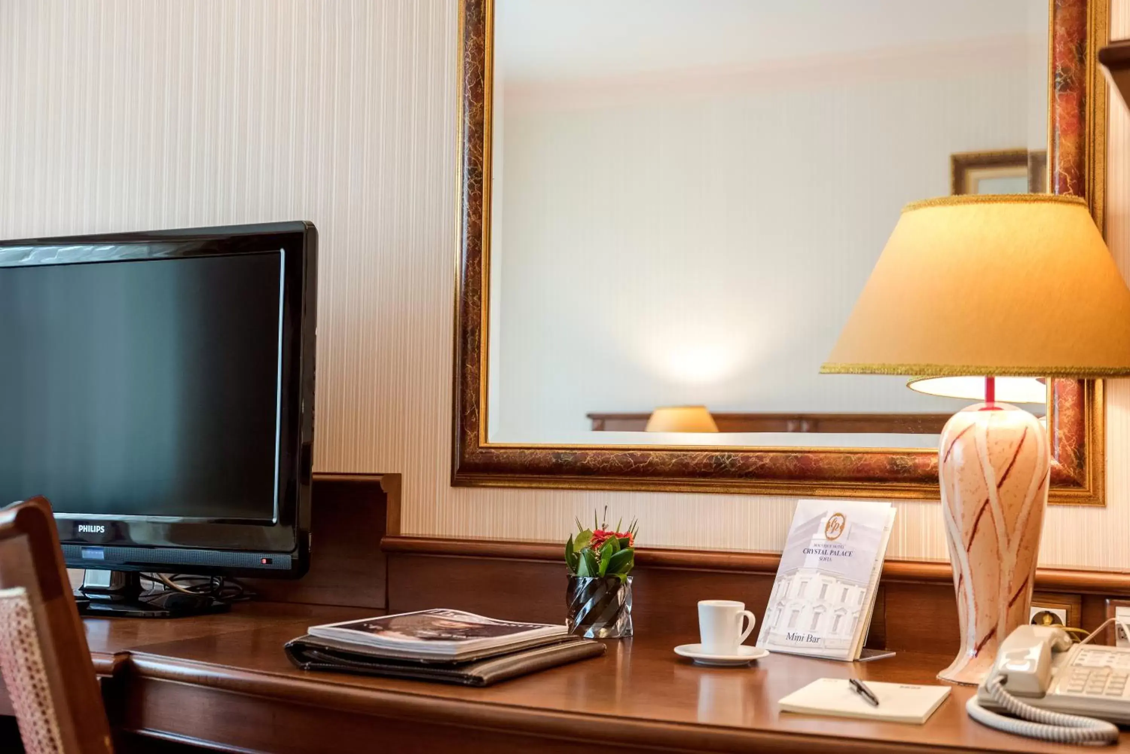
Question: Work out how far the magazine at x=435, y=634 is from the camera's viewpoint. Answer in a sentence.
Answer: From the viewpoint of this photo, the magazine at x=435, y=634 is 7.2 feet away.

Question: I need the length of the leather folder. Answer in a sentence.
Answer: Taking its longest dimension, the leather folder measures about 1.3 feet.

Question: Held next to each other, which is bigger, the notepad or the white saucer? Answer in a sentence.
Answer: Setting the notepad against the white saucer, the bigger one is the notepad.

Question: What would the magazine at x=435, y=634 measure tip to tip? Answer in a sentence.
Answer: The estimate for the length of the magazine at x=435, y=634 is 1.1 feet.

Question: Find the distance between the notepad and the camera. Answer in a sentence.
Answer: The notepad has a depth from the camera of 6.4 feet.

